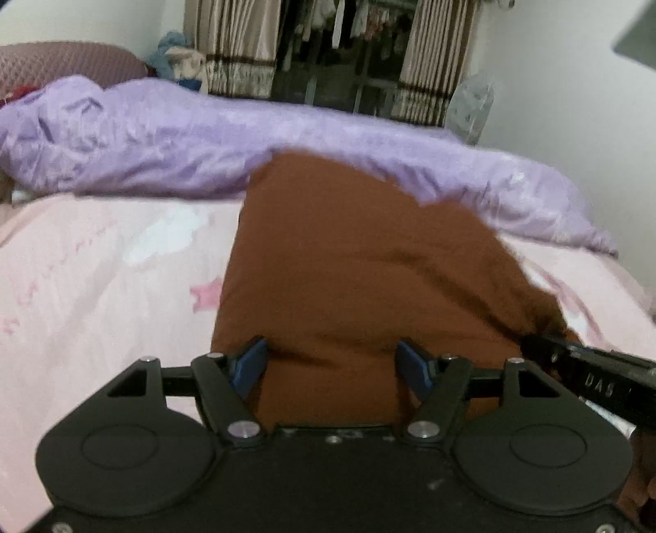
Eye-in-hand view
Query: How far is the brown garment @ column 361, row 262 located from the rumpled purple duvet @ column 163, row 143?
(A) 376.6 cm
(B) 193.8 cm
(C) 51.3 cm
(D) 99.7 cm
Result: C
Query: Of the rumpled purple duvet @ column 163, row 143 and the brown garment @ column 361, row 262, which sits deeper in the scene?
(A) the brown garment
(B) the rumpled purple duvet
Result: B
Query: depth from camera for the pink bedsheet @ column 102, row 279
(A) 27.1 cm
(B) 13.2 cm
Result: A
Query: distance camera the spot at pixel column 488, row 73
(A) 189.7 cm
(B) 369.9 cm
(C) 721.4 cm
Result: A
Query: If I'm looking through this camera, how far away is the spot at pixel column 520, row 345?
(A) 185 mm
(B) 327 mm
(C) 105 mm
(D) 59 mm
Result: A
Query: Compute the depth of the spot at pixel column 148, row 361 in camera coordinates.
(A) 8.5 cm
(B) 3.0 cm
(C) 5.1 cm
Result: A
